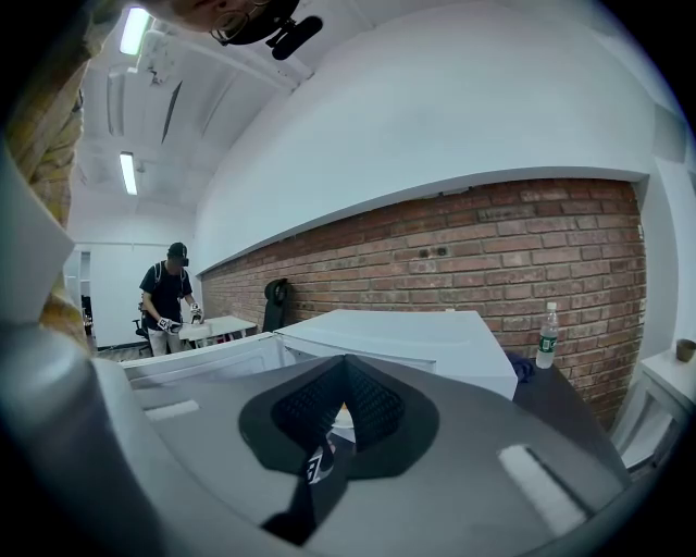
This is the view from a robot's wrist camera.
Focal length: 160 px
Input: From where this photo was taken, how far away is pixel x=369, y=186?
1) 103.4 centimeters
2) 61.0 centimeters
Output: 2)
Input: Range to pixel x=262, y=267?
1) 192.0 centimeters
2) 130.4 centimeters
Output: 2)
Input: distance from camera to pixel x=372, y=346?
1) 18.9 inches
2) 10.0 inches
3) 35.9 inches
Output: 2)
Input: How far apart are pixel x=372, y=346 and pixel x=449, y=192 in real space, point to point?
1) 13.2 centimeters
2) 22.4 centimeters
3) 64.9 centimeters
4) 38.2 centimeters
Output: 3)
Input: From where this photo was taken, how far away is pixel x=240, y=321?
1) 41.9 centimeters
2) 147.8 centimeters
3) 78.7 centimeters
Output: 2)
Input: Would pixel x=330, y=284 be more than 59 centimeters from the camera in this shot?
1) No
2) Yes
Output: 2)
